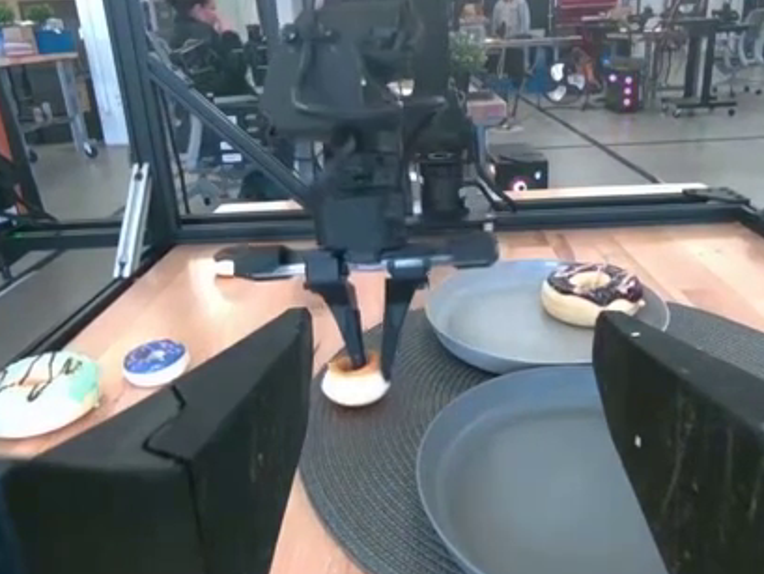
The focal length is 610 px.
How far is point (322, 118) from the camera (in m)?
0.356
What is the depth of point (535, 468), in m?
0.346
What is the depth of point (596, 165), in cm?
339.5
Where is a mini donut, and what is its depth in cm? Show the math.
Pixel: (591, 288)
Endpoints: (540, 295), (643, 295)
Span in pixels = 643 - 540 = 103 px
Real span ~ 8.4 cm
Distance = focal length * real span / span in pixels = 610 * 8.4 / 103 = 49.7 cm
